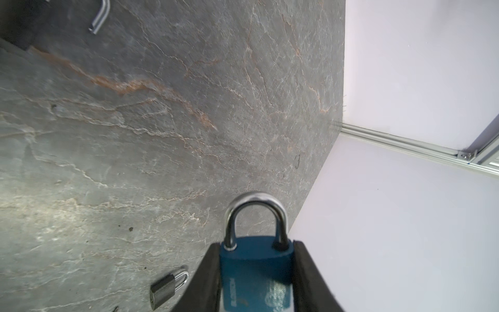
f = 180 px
The blue padlock at <255, 270> is how far from the camera? Looks like 84 millimetres.
Please work out how wide the small grey padlock at <167, 288> is. My estimate is 30 millimetres.
